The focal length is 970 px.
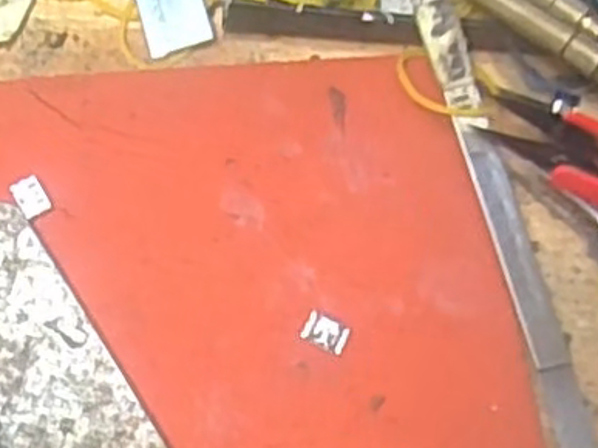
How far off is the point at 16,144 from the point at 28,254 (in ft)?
0.109

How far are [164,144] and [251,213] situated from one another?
30mm

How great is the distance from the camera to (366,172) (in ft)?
0.864

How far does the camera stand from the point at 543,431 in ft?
0.812

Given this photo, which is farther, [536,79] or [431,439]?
[536,79]

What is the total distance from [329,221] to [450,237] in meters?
0.031

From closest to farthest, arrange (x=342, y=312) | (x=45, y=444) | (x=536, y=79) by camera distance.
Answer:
(x=45, y=444) < (x=342, y=312) < (x=536, y=79)

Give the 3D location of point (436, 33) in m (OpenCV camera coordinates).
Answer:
(0.036, -0.051, 0.265)

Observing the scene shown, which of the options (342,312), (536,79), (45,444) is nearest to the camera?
(45,444)

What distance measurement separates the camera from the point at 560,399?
0.825ft

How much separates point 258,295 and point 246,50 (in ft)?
0.246

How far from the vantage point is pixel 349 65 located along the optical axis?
0.893 feet

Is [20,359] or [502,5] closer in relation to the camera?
[20,359]

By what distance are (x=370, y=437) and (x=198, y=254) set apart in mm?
62

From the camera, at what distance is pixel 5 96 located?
0.857 ft

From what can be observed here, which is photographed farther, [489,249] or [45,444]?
[489,249]

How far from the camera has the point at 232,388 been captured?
0.785ft

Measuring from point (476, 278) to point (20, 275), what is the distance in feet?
0.381

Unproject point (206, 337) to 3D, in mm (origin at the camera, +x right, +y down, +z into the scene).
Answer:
(-23, 28, 242)

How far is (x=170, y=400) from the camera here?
23.5 centimetres

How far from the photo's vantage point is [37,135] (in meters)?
0.257

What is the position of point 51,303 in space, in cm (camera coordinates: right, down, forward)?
(-6.2, 2.0, 23.8)

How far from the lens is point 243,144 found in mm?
262
